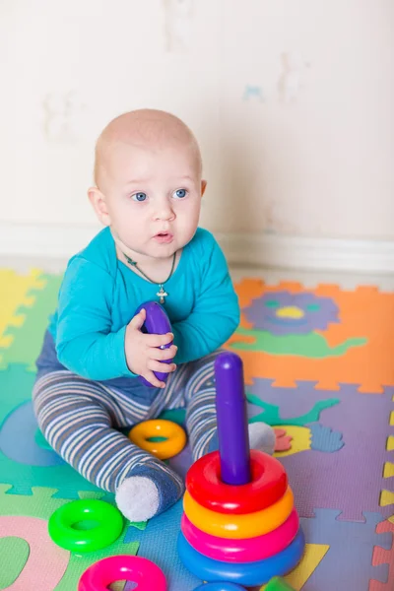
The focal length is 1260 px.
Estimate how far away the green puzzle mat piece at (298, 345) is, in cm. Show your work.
Edges: (238, 334), (361, 345)
Physical size: about 18.0 cm
Apparent size = sqrt((361 - 238)^2 + (345 - 334)^2) = 123 px
Depth = focal length * physical size / apparent size = 1260 * 18.0 / 123 = 184.4 cm
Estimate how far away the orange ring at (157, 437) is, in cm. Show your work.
Edges: (128, 437), (186, 437)
Physical size: about 7.3 cm
Apparent size = 186 - 128 = 58 px
Depth = focal length * physical size / apparent size = 1260 * 7.3 / 58 = 158.6 cm
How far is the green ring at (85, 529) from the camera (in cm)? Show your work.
Edges: (47, 526), (124, 526)
Physical size: about 8.5 cm
Apparent size = 124 - 47 = 77 px
Depth = focal length * physical size / apparent size = 1260 * 8.5 / 77 = 139.1 cm
